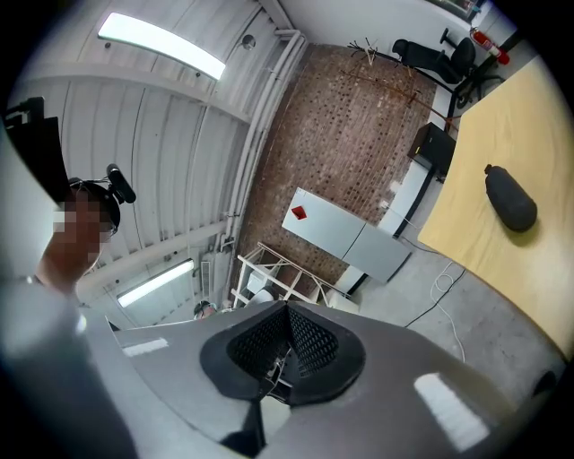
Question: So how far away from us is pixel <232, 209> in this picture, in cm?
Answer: 218.8

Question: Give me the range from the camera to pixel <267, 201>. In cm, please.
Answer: 235.1

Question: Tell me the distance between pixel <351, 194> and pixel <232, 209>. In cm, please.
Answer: 188.6

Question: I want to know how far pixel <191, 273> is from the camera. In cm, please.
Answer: 218.0

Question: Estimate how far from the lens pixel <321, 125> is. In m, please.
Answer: 1.657

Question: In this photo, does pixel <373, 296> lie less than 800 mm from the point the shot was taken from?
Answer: No

